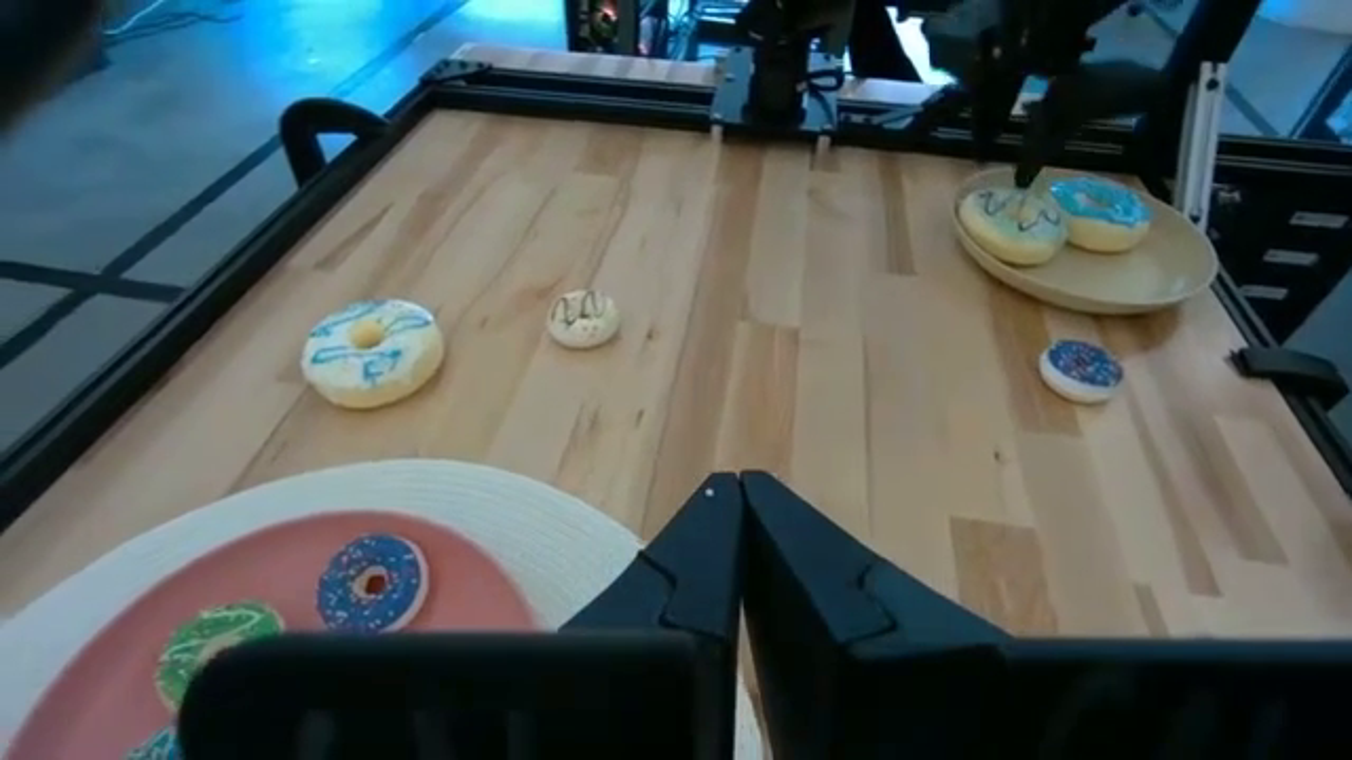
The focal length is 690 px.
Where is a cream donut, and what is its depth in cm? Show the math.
Location: (372, 355)
Edge pixels: (311, 384), (434, 322)
Span in the image = √((434 − 311)² + (384 − 322)²) = 138 px
Real span ≈ 8.0 cm
Distance = focal length × real span ÷ span in the image = 690 × 8.0 ÷ 138 = 40.0 cm
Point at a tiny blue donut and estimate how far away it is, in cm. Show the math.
Location: (372, 581)
Edge pixels: (320, 583), (425, 583)
Span in the image = 425 − 320 = 105 px
Real span ≈ 4.8 cm
Distance = focal length × real span ÷ span in the image = 690 × 4.8 ÷ 105 = 31.5 cm
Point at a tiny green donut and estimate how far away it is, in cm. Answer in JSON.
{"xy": [233, 623], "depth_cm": 29.3}
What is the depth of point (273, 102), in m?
3.068
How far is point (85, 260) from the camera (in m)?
2.156
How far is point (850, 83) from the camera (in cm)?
77.4
